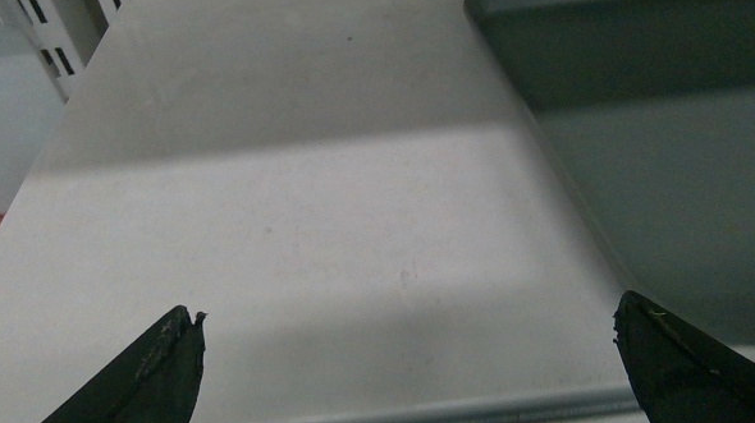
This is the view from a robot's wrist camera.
gap fingertips the tray near (653, 138) = 20.1 cm
